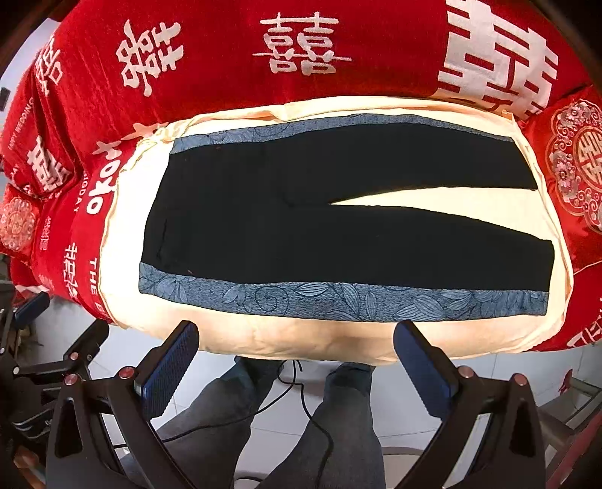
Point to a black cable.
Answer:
(304, 406)

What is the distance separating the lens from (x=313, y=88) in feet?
1.277

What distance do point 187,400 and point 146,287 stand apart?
87.6 cm

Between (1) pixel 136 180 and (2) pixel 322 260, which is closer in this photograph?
(2) pixel 322 260

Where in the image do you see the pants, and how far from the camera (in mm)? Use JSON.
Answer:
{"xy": [301, 226], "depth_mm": 352}

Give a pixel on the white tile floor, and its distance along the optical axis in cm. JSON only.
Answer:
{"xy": [124, 350], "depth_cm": 102.5}

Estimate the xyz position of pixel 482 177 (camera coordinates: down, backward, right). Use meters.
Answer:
(-0.138, -0.295, 0.337)

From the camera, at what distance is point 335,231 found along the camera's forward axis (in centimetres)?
34.0

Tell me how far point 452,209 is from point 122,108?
2.527ft

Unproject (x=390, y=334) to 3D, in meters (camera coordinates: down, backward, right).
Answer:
(0.122, -0.319, 0.148)

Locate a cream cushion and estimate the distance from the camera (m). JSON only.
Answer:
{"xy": [286, 339], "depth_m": 0.368}

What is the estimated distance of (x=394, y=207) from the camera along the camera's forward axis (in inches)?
12.99

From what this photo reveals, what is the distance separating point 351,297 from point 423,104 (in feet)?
1.335

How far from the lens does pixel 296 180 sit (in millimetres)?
376

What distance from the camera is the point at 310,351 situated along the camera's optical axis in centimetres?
36.8

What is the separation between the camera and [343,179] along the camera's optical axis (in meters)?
0.357

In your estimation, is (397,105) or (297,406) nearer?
(397,105)

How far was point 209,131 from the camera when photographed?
45.5cm

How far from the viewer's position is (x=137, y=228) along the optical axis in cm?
43.2

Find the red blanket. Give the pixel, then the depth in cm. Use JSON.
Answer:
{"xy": [226, 90], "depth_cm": 39.8}

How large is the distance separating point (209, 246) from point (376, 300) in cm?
28.0

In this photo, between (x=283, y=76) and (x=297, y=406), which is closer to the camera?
(x=283, y=76)
